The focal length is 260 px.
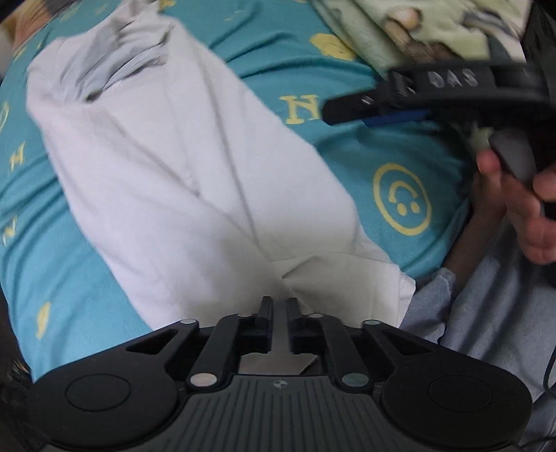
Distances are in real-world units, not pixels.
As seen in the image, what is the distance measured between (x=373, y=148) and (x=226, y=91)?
0.176 m

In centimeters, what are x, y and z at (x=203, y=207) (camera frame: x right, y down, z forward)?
(-6.1, -2.8, 19.9)

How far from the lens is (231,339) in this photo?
0.082 metres

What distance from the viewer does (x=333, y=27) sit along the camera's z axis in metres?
0.321

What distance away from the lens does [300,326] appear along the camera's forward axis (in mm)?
104

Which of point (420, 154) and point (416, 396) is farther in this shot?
point (420, 154)

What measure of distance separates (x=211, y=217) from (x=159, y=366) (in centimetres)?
14.6

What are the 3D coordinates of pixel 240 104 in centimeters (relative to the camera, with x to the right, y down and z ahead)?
(-4.0, -14.1, 23.6)

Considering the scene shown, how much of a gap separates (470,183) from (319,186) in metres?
0.243

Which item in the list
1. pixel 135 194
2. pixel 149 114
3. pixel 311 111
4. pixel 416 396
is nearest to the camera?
pixel 416 396

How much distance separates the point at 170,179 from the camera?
204 millimetres

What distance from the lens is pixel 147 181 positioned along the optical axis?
0.651 feet

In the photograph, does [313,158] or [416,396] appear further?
[313,158]

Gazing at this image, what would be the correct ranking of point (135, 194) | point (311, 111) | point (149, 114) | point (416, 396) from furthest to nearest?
point (311, 111) > point (149, 114) > point (135, 194) > point (416, 396)

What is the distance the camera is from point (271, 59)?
11.42 inches

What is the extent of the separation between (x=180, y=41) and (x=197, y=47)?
1.57 inches

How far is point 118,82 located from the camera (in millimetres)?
234

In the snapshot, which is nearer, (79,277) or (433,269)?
(79,277)

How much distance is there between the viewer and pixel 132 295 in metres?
0.191

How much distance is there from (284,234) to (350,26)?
339mm

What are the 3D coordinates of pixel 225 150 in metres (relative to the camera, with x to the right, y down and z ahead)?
(-0.050, -0.085, 0.225)

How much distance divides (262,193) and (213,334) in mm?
161

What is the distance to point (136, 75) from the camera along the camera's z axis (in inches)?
9.38
